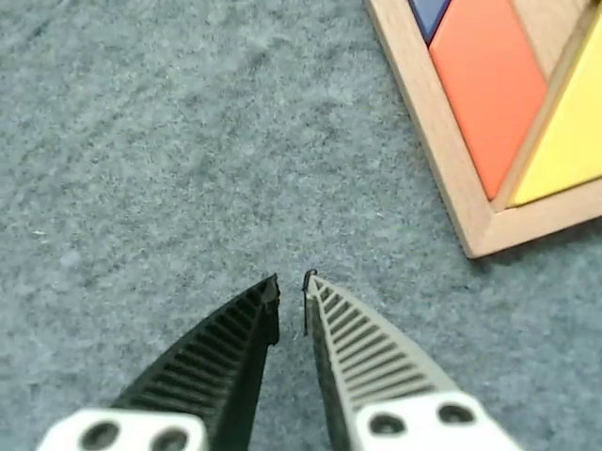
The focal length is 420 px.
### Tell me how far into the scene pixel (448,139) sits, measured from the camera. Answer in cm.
approximately 12.3 cm

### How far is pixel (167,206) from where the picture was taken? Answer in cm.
approximately 14.4 cm

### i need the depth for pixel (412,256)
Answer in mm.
approximately 131 mm

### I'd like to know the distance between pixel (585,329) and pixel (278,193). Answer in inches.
approximately 3.9 in

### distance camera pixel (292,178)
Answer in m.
approximately 0.139 m

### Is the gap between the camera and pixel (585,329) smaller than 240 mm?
yes

